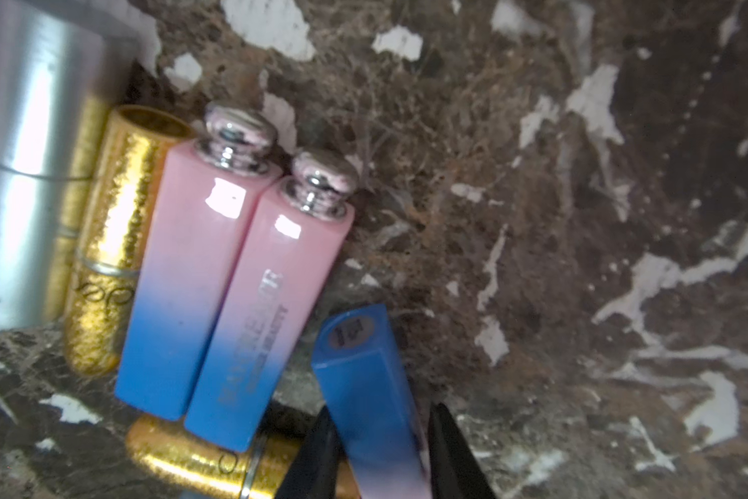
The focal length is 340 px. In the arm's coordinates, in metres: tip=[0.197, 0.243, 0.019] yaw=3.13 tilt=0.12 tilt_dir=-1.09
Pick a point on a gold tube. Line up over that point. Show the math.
Gold tube: pixel (195, 461)
Spot straight below the gripper: (383, 393)
Offset right in the picture ≈ -0.057 m
Offset up in the picture ≈ -0.024 m
Picture right, in the arm's axes = (cos(yaw), sin(yaw)) = (cos(3.13), sin(3.13)) = (-1.000, 0.012)
Picture up, in the arm's axes = (-sin(yaw), cos(yaw)) = (-0.012, -1.000)
Move = offset right × picture right + offset up × picture up = -0.057 × (-1.000, 0.012) + (-0.024) × (-0.012, -1.000) = (0.057, 0.023) m
Target = tip + move = (0.197, 0.243) + (0.057, 0.023) = (0.254, 0.266) m
Length of the move = √(0.057² + 0.023²) = 0.061 m
Lined up already (within 0.02 m)? 0.061 ≥ 0.02, so no
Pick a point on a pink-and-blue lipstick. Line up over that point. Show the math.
Pink-and-blue lipstick: pixel (367, 383)
Spot straight below the gripper: (383, 393)
Offset right in the picture ≈ -0.003 m
Offset up in the picture ≈ 0.014 m
Picture right, in the arm's axes = (cos(yaw), sin(yaw)) = (cos(3.13), sin(3.13)) = (-1.000, 0.012)
Picture up, in the arm's axes = (-sin(yaw), cos(yaw)) = (-0.012, -1.000)
Move = offset right × picture right + offset up × picture up = -0.003 × (-1.000, 0.012) + 0.014 × (-0.012, -1.000) = (0.003, -0.014) m
Target = tip + move = (0.197, 0.243) + (0.003, -0.014) = (0.200, 0.229) m
Length of the move = √(0.003² + (-0.014)²) = 0.014 m
Lined up already (within 0.02 m)? 0.014 < 0.02, so yes
